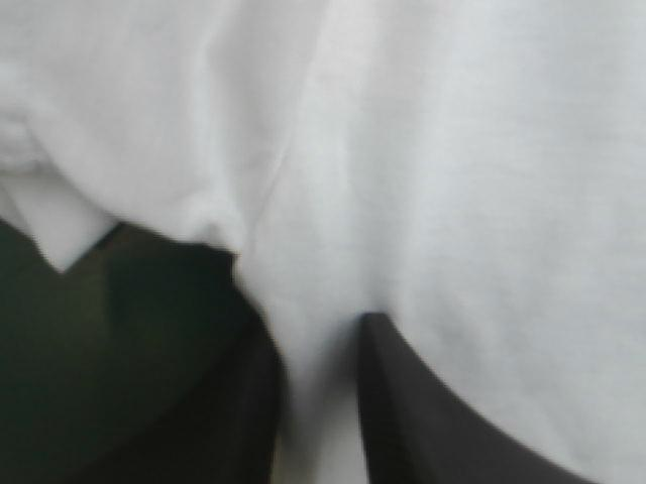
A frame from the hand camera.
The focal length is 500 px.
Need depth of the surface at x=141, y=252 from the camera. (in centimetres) About 12.2 centimetres.
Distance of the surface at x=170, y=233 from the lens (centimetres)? Approximately 11.6 centimetres.
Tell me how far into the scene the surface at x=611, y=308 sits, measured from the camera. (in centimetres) Around 12.2 centimetres.
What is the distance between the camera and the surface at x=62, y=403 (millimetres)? Roughly 125 millimetres from the viewpoint.
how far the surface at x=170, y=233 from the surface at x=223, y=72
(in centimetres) Best guess: 4.0 centimetres.
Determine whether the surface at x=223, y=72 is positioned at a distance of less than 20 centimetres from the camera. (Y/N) Y
